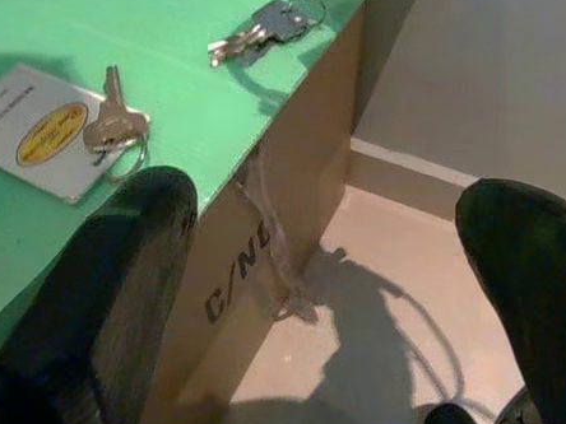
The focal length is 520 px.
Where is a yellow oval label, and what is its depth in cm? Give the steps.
Position in the image: (52, 134)
Opposite edges: (21, 164), (82, 103)
Size in pixels = √((82 - 21)² + (164 - 103)²) = 86 px
Real size ≈ 3.7 cm
Distance = focal length × real size / size in pixels = 520 × 3.7 / 86 = 22.4 cm
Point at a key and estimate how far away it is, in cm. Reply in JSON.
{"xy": [117, 127], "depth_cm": 22.7}
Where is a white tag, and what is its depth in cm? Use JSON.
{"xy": [24, 125], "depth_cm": 22.8}
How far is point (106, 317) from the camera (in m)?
0.063
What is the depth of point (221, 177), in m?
0.219
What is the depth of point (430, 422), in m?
0.692
